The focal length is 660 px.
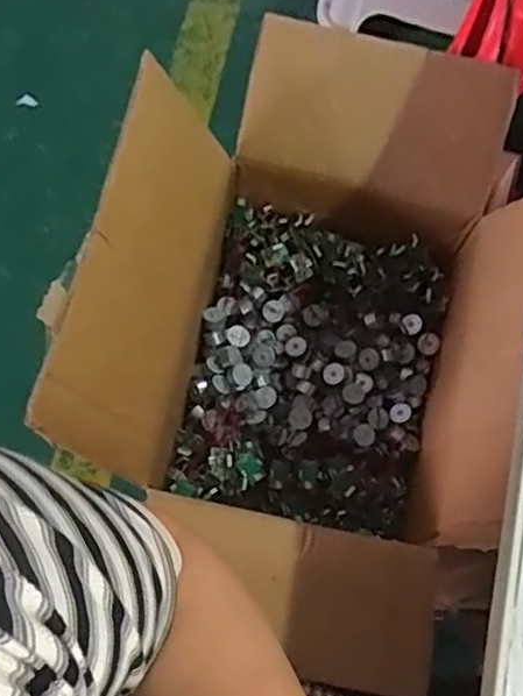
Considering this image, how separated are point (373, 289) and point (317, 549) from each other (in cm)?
32.7

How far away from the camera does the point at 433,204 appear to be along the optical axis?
2.361ft

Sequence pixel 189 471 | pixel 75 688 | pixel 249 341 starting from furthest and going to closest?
pixel 249 341, pixel 189 471, pixel 75 688

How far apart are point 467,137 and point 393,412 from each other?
0.272 metres

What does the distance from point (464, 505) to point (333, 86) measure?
417 millimetres

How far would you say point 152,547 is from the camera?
0.300m

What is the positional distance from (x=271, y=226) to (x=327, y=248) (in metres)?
0.065

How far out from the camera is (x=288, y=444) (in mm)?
697

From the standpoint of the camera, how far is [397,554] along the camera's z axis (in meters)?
0.551

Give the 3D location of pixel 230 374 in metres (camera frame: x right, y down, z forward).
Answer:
(-0.033, 0.030, 0.700)

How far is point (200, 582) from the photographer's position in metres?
0.331

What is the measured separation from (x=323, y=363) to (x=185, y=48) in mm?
864

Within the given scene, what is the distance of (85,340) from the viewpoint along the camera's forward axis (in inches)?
20.06

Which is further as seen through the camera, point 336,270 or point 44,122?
point 44,122

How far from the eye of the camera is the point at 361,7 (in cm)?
130.8

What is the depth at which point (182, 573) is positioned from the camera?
330 millimetres

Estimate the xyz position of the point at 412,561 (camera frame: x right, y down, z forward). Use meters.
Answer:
(0.131, 0.183, 0.548)

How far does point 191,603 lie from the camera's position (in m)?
0.315

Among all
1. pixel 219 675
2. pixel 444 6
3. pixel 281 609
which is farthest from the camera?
pixel 444 6

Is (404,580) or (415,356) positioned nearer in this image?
(404,580)

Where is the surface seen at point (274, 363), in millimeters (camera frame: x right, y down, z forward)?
(14, 20, 722)

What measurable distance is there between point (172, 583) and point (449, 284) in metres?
0.541

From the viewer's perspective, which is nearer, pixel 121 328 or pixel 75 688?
pixel 75 688
